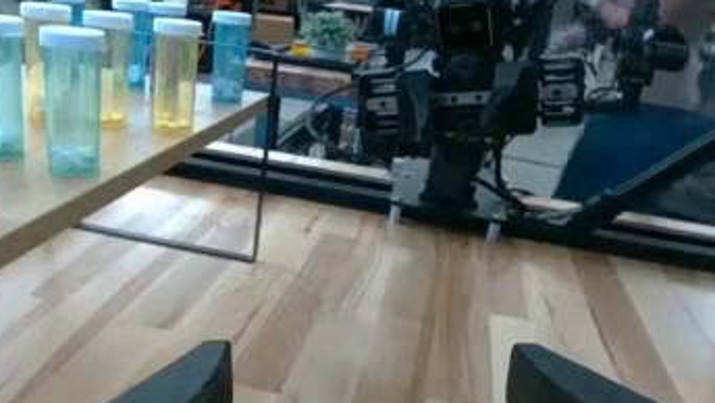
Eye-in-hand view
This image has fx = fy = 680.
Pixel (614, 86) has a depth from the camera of 54.3 centimetres.
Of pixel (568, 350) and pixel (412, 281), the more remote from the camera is pixel (412, 281).
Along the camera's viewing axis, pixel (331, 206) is 74.9 centimetres out.
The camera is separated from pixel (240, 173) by 77.2 centimetres.
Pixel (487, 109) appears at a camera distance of 55.5 centimetres.
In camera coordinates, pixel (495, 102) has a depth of 55.4 centimetres.
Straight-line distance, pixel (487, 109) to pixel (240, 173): 32.5 centimetres.
